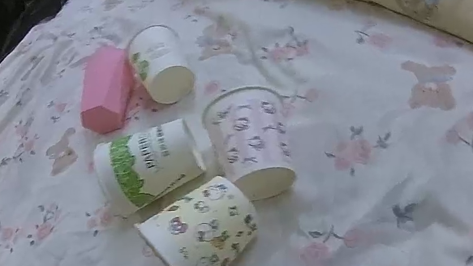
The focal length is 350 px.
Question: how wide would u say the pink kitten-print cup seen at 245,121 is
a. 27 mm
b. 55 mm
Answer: b

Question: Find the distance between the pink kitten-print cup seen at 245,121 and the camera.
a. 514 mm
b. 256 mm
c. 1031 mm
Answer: b

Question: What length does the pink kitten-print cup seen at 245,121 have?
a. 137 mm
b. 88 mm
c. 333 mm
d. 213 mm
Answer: b

